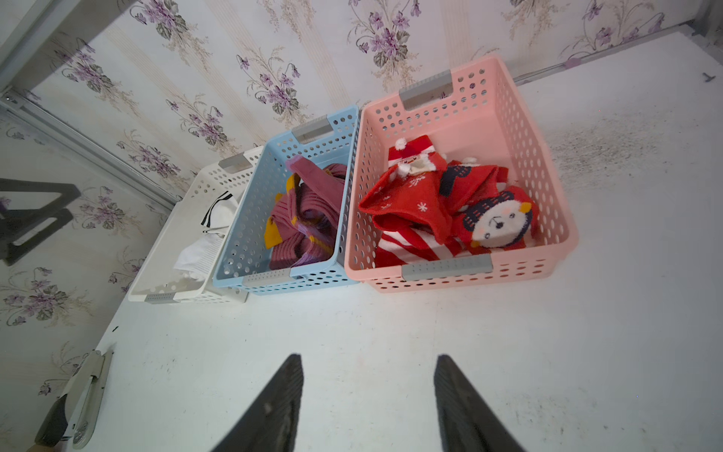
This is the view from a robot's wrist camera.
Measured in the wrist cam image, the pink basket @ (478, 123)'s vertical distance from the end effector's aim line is 1.6 inches up.
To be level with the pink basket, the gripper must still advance 14.7 inches.
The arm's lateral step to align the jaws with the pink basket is 7.2 inches right.
